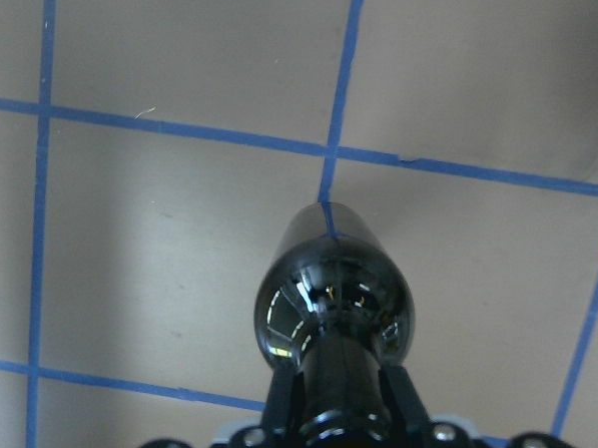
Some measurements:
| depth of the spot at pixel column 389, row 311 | 18.8 centimeters |
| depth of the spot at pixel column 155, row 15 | 36.6 centimeters |
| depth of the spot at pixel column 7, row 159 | 39.7 centimeters |
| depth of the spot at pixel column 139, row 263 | 40.8 centimeters |
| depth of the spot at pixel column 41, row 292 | 41.9 centimeters |
